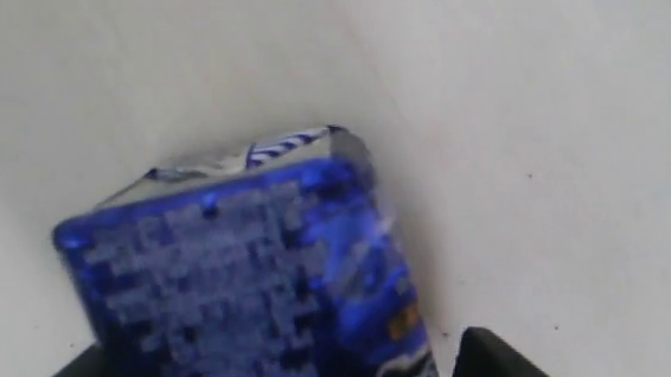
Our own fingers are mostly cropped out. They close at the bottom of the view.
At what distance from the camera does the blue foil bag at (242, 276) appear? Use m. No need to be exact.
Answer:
0.08 meters.
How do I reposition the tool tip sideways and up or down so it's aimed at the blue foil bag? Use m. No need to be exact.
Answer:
0.01 meters to the left / 0.04 meters up.
